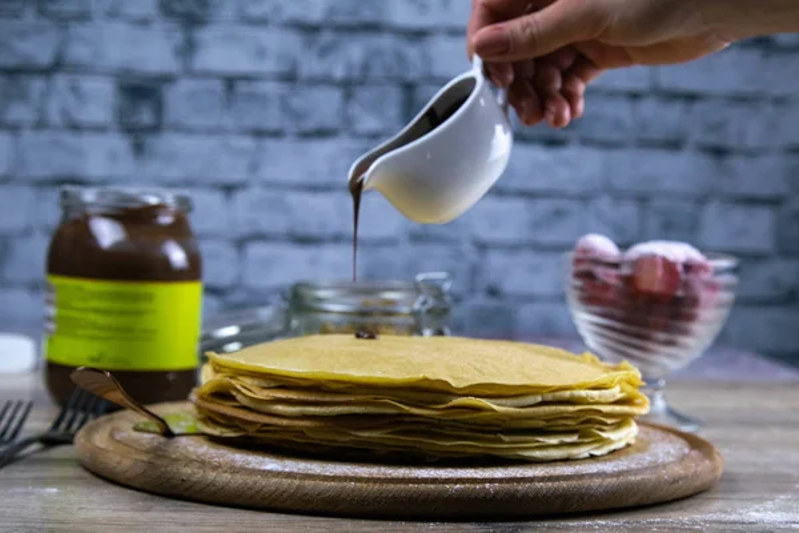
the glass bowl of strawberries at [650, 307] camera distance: 0.929 meters.
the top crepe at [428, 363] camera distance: 0.744 meters.
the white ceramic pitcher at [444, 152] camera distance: 0.841 meters.
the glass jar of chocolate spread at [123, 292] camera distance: 0.881 meters.
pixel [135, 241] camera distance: 0.889 meters.
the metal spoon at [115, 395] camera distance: 0.734 meters.
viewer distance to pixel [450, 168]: 0.847 meters.
